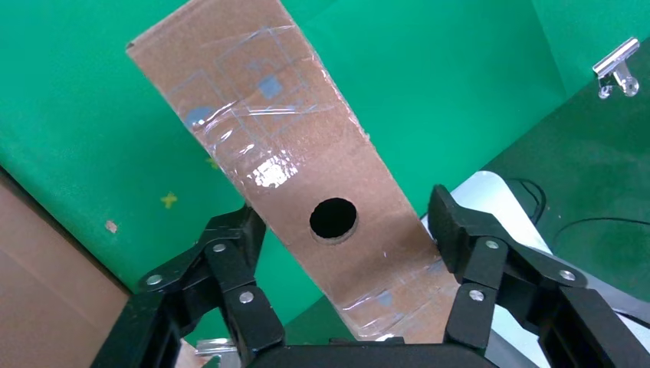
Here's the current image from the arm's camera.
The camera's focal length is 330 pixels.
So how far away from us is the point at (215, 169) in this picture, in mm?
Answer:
348 mm
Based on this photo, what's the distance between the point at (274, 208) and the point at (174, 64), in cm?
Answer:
5.8 cm
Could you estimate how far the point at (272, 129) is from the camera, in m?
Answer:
0.116 m
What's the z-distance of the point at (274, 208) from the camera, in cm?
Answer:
12.4 cm
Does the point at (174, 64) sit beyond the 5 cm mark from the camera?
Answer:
yes
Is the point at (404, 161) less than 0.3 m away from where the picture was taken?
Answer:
no
